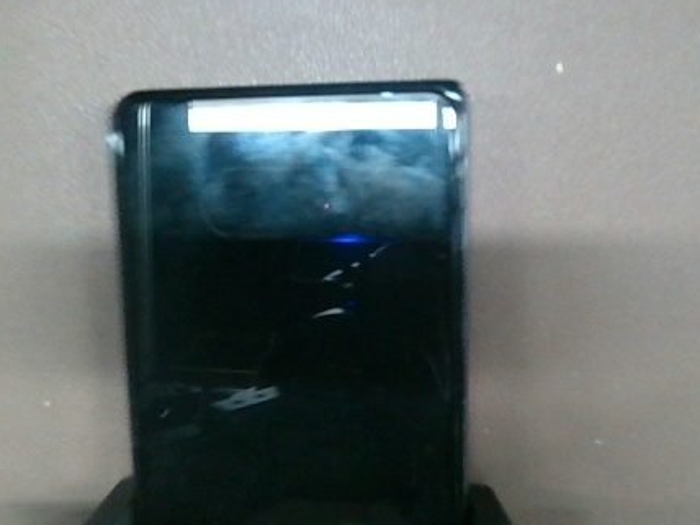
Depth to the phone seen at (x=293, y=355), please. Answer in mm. 124
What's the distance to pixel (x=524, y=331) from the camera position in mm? 138
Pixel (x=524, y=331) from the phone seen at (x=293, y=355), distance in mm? 51
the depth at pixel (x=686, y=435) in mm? 140
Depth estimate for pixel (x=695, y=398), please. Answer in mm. 139
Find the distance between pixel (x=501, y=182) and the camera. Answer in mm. 134
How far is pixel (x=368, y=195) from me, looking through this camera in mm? 121
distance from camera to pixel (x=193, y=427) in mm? 127
